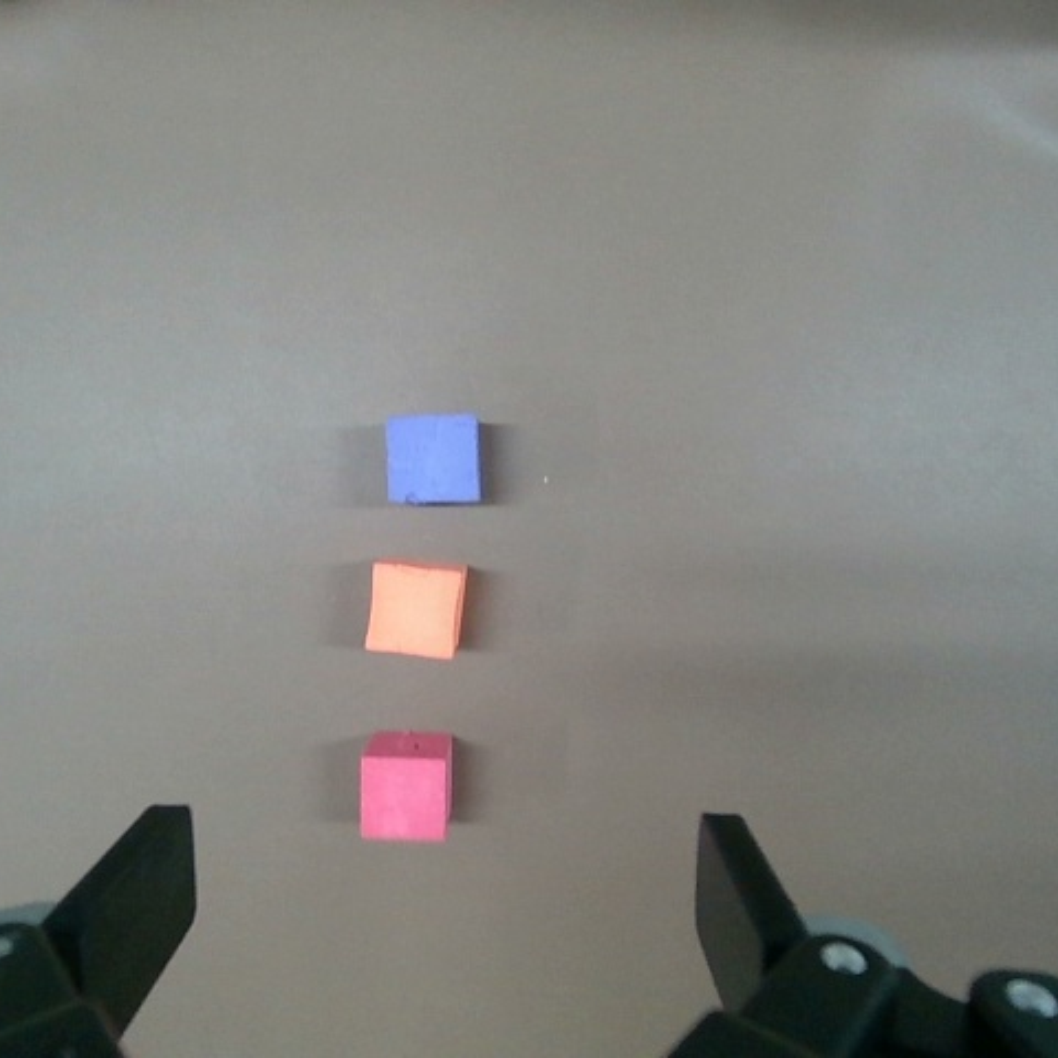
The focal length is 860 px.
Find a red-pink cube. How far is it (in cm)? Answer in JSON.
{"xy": [408, 765], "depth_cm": 59.8}
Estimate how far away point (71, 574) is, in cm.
64.9
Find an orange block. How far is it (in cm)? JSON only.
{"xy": [417, 600], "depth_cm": 63.3}
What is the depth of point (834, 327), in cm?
63.2
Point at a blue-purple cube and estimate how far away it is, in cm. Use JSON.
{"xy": [433, 450], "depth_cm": 58.1}
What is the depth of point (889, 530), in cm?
64.1
